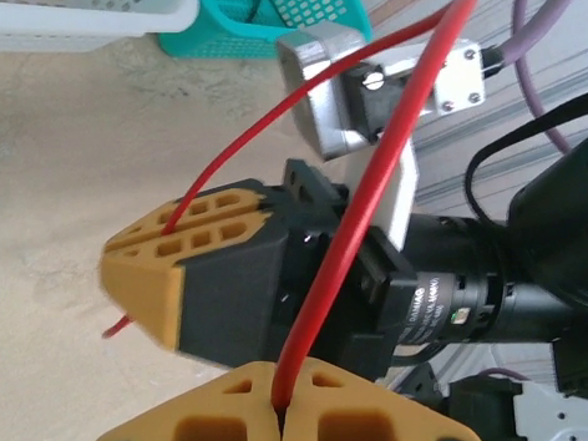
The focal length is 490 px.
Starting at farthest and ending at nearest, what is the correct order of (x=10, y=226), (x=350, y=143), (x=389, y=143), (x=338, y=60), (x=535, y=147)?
(x=535, y=147) → (x=10, y=226) → (x=350, y=143) → (x=338, y=60) → (x=389, y=143)

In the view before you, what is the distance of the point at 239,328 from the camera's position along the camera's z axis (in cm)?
17.4

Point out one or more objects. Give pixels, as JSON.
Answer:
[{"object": "red cable", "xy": [380, 158]}]

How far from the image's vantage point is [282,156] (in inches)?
21.68

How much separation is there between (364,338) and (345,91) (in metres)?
0.08

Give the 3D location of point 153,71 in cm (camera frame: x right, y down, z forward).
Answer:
(-13.3, -14.1, 44.9)

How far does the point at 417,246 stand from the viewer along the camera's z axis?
19.1 cm

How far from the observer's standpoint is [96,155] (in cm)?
38.4

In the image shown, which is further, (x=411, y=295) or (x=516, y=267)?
(x=516, y=267)

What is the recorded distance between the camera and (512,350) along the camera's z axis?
78.5 centimetres

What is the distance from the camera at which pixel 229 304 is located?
6.64 inches

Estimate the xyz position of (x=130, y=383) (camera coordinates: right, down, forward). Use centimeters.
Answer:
(-12.0, 11.9, 35.3)

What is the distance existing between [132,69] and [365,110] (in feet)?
1.12

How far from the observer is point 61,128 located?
1.205 ft

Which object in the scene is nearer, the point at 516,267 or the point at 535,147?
the point at 516,267

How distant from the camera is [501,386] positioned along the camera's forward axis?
465mm

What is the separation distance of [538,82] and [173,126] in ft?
1.69

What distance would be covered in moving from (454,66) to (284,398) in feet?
0.38
